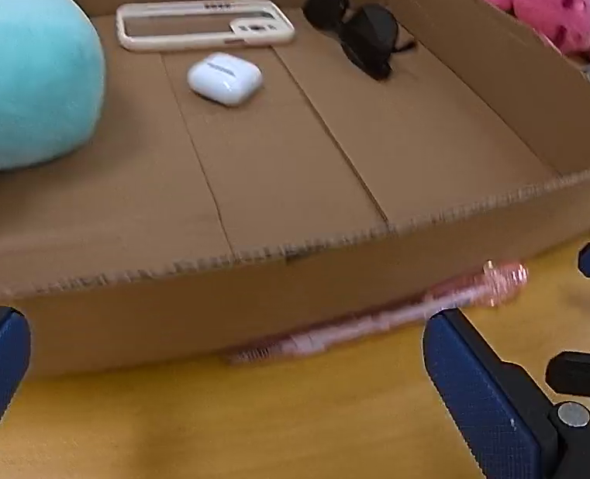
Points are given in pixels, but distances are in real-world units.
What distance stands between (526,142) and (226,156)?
24.1 centimetres

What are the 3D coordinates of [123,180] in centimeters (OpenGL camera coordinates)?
(-9.2, 3.1, -24.4)

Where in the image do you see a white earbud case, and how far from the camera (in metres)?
[225,80], 0.298 metres

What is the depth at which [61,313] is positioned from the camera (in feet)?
0.40

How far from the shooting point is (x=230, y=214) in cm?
24.5

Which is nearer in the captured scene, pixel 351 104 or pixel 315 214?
pixel 315 214

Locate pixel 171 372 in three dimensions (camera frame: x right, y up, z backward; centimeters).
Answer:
(-5.0, -5.7, -18.9)

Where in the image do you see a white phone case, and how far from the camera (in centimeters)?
[204, 24], 37.2 centimeters

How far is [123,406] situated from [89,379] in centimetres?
1.9

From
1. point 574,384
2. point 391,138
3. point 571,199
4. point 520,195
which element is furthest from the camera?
point 391,138

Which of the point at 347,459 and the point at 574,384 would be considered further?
the point at 347,459

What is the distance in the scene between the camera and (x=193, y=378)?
0.622ft

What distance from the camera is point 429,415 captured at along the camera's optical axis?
0.20 meters

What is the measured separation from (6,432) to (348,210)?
0.20 metres

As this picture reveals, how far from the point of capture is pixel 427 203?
0.912 feet

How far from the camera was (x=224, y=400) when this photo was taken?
0.19m

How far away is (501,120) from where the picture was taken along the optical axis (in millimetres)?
365

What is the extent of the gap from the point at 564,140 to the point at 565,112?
0.81 inches

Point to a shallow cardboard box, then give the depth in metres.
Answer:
[204,297], 0.140 metres

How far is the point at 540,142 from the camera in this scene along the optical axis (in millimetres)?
333
